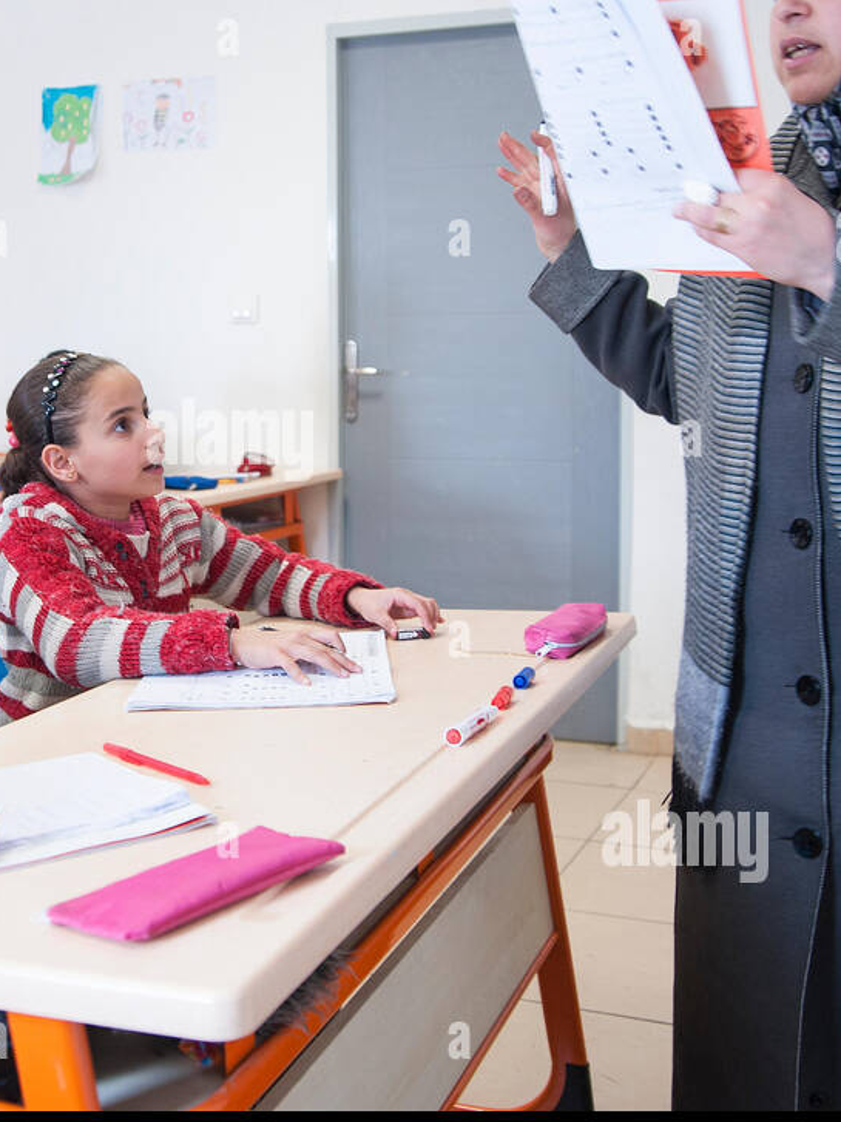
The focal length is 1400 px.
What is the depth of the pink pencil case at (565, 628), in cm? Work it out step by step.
Edges: (528, 653), (604, 606)
Physical size ≈ 11.3 cm
Size in pixels = √((604 − 528)² + (653 − 606)²) = 89 px
Depth = focal length × physical size / size in pixels = 1400 × 11.3 / 89 = 177.8 cm
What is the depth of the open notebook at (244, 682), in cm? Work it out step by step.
Edges: (126, 701), (394, 680)
Physical size ≈ 30.0 cm
Size in pixels = √((394 − 126)² + (701 − 680)²) = 269 px
Depth = focal length × physical size / size in pixels = 1400 × 30.0 / 269 = 156.1 cm
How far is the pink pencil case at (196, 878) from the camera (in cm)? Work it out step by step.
Edges: (80, 934), (324, 838)
Physical size ≈ 17.3 cm
Size in pixels = √((324 − 80)² + (934 − 838)²) = 262 px
Depth = focal length × physical size / size in pixels = 1400 × 17.3 / 262 = 92.4 cm
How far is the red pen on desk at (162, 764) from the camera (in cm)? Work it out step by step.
Edges: (102, 746), (208, 785)
Physical size ≈ 10.5 cm
Size in pixels = √((208 − 102)² + (785 − 746)²) = 113 px
Depth = focal length × physical size / size in pixels = 1400 × 10.5 / 113 = 130.1 cm
